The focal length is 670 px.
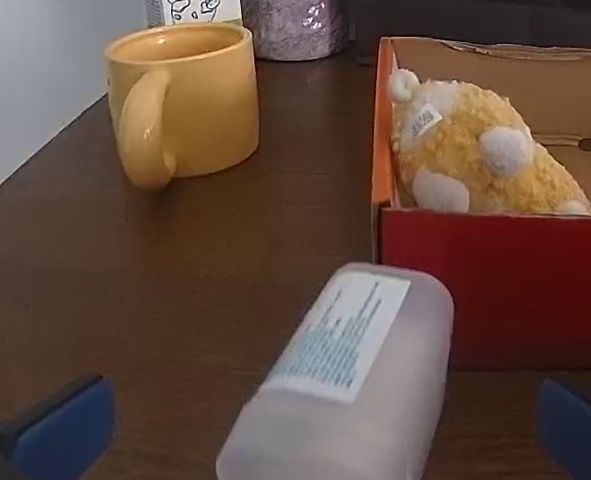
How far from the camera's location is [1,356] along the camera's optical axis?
0.274 m

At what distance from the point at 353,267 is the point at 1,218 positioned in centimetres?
26.6

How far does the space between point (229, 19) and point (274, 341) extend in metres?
0.382

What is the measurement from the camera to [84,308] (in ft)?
0.995

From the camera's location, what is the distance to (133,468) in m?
0.221

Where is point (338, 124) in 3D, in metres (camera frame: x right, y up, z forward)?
(0.031, 0.084, 0.482)

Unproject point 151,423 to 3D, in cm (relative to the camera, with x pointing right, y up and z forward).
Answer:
(-5.4, -6.8, 23.9)

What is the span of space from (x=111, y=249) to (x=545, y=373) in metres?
0.225

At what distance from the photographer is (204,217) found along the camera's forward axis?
14.64 inches

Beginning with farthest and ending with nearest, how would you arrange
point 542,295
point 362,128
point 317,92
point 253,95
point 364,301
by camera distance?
point 317,92 > point 362,128 > point 253,95 > point 542,295 > point 364,301

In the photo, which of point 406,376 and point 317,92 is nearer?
point 406,376

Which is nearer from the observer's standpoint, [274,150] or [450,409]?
[450,409]

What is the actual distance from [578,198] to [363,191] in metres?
0.147

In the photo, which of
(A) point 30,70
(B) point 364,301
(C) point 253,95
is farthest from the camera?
(A) point 30,70

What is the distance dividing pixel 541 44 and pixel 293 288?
39.1 cm

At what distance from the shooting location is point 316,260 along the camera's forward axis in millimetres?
328

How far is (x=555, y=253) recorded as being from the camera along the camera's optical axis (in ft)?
0.703

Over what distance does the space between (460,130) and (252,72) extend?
0.685 ft

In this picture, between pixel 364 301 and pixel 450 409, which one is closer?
pixel 364 301

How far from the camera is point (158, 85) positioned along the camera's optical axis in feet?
1.183

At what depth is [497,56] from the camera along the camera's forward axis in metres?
0.404

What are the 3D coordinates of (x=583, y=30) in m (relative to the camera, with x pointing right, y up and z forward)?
(0.259, 0.188, 0.544)

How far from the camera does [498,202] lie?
0.250 metres
